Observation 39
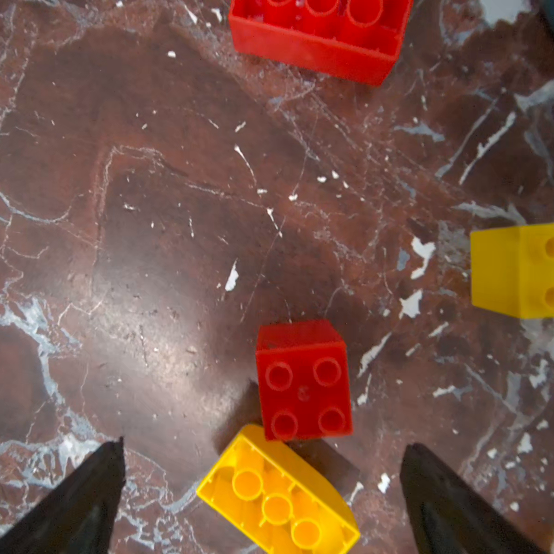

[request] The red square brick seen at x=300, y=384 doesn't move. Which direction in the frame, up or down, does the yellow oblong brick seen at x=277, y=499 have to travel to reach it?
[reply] up
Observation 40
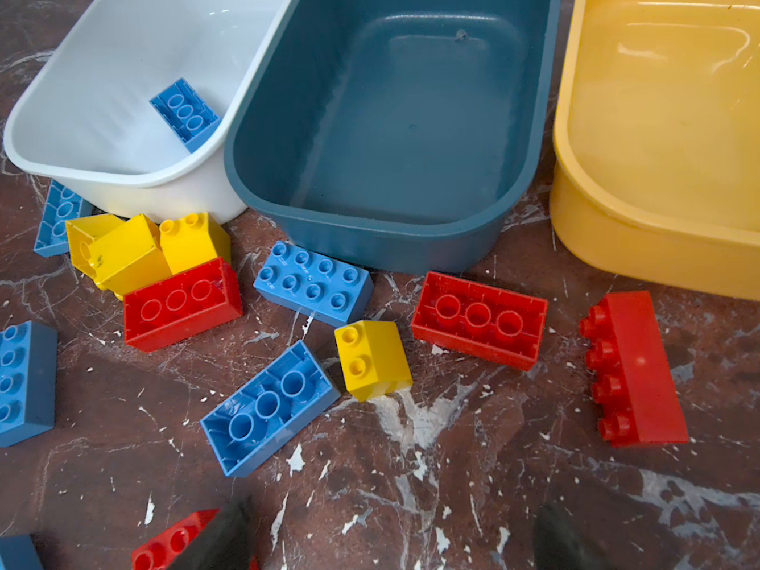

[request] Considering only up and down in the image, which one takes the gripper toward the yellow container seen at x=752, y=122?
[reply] up
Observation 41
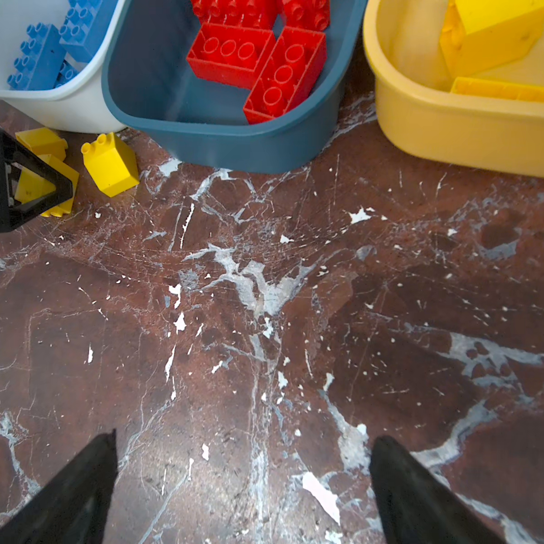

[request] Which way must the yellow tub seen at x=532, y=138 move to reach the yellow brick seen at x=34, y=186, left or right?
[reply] left
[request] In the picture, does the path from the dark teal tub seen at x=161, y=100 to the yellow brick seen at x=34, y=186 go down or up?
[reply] down
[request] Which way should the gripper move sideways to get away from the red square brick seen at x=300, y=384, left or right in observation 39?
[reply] left
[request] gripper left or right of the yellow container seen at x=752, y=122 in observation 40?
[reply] left
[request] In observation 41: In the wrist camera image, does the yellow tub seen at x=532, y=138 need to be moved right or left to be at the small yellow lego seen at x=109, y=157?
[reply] left
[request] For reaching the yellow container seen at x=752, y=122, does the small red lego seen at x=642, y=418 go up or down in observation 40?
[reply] up
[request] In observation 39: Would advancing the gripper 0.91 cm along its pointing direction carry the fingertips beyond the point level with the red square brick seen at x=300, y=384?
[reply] no
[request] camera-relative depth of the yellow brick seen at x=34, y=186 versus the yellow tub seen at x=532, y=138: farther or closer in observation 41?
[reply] farther
